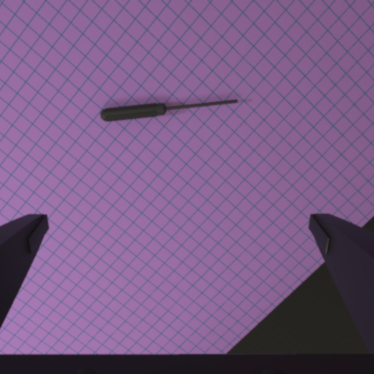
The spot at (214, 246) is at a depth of 0.43 m.
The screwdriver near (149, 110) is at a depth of 0.37 m.
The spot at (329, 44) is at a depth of 0.38 m.
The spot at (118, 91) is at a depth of 0.38 m.
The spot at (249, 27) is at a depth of 0.37 m.
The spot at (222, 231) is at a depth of 0.43 m.
